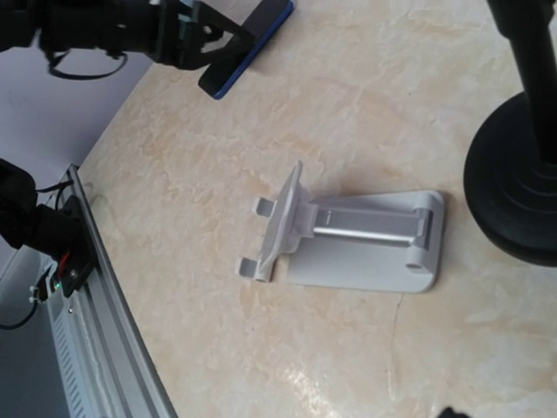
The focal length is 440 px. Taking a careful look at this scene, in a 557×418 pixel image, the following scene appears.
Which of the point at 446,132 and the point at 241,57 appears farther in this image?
the point at 241,57

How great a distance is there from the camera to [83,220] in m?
0.601

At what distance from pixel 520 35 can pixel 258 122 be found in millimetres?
314

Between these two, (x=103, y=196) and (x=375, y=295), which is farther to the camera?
(x=103, y=196)

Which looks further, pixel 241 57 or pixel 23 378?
pixel 23 378

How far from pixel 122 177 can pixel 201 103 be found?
15.9cm

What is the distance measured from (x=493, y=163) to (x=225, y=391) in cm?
24.1

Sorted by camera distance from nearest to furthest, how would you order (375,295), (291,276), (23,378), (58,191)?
(375,295) < (291,276) < (23,378) < (58,191)

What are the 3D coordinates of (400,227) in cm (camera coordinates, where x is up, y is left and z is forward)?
(-1.0, -7.2, 24.7)

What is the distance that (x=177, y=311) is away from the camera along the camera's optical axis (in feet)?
1.278

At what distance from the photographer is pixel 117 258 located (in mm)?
503

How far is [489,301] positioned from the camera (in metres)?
0.224

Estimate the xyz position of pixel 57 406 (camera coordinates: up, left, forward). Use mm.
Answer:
(-224, 247, 451)

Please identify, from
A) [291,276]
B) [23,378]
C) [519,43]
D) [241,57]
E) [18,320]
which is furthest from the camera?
[18,320]

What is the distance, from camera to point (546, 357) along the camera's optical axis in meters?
0.192

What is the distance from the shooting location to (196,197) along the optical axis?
449mm

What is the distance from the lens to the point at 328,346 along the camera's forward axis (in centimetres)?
27.7

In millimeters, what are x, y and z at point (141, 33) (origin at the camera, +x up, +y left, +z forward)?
(175, 132, 414)

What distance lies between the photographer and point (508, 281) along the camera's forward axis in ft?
0.726

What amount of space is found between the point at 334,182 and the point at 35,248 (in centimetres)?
43.6

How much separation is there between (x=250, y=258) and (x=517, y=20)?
0.268m

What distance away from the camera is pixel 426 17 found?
34.6cm

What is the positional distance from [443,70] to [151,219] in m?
0.338
